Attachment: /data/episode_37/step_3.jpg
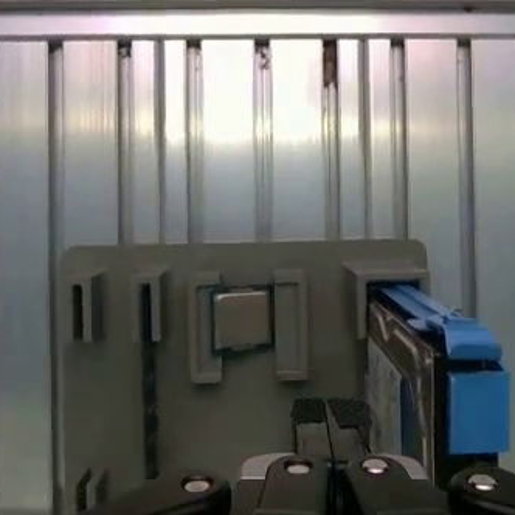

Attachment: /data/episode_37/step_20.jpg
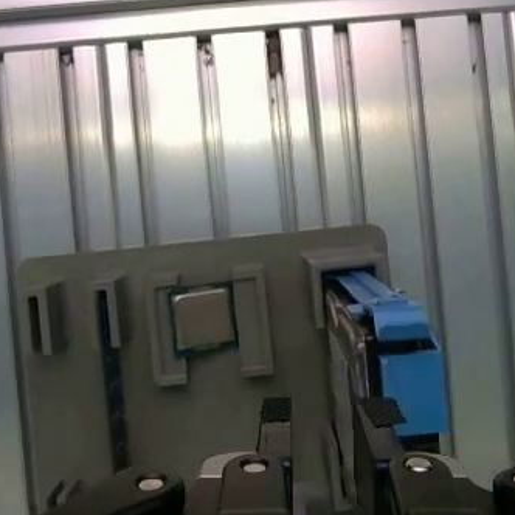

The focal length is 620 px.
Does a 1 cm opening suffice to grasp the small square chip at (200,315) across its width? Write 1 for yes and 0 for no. 0
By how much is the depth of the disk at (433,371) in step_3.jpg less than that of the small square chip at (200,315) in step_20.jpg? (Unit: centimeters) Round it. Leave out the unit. 13
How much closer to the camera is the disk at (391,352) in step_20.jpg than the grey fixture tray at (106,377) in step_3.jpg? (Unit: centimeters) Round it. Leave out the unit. 15
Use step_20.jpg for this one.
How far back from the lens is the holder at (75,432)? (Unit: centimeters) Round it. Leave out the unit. 34
